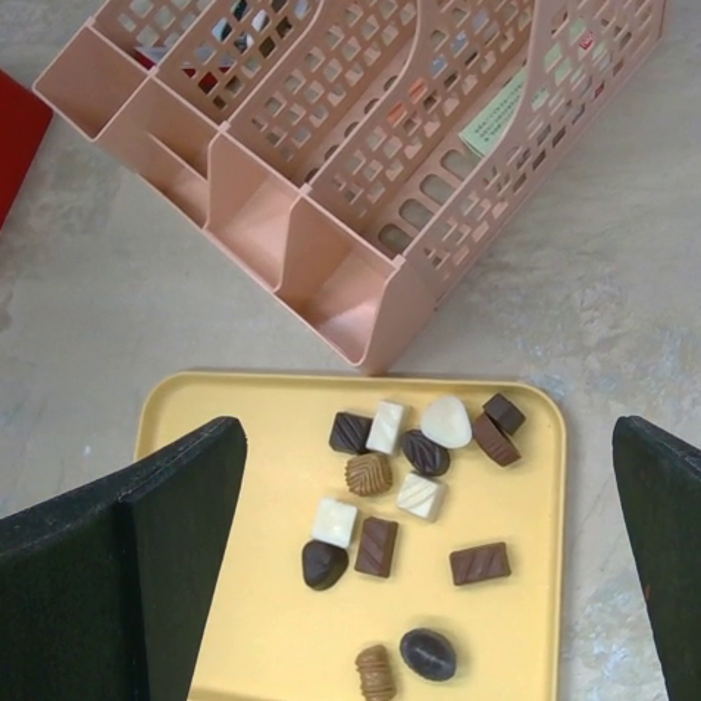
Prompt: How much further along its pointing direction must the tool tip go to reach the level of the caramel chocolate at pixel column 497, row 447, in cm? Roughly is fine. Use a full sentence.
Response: The approach-axis offset between the TCP and the caramel chocolate at pixel column 497, row 447 is 12 centimeters.

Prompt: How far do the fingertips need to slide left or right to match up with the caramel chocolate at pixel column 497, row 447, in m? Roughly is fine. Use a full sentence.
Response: Laterally, the caramel chocolate at pixel column 497, row 447 lies away from the gripper tips by 0.04 meters to the right.

